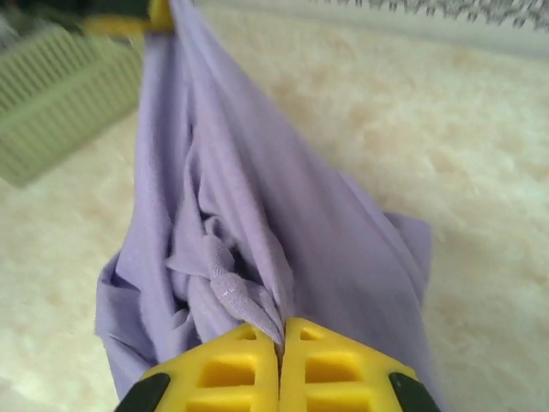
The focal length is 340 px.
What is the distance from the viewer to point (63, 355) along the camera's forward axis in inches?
12.16

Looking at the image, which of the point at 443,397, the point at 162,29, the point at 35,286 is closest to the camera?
the point at 162,29

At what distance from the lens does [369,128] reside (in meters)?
0.434

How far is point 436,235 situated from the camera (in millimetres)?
329

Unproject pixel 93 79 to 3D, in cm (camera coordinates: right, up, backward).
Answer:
(-25.0, 18.0, -46.1)

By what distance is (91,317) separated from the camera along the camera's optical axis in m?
0.329

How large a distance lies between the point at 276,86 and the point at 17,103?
1.456 feet

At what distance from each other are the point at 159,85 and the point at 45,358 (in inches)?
10.88

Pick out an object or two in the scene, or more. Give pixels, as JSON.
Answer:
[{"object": "shirt", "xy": [232, 197]}]

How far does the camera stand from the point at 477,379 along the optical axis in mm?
253

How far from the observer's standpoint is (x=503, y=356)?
260 millimetres

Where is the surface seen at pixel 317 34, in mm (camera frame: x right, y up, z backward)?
(77, 310, -595)

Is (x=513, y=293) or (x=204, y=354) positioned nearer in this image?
(x=204, y=354)

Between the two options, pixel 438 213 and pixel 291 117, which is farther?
pixel 291 117

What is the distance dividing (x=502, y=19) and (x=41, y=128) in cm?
64.7

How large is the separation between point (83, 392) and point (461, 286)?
0.342 meters

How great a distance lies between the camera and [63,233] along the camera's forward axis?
39.9cm

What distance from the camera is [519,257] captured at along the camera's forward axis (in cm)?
30.4
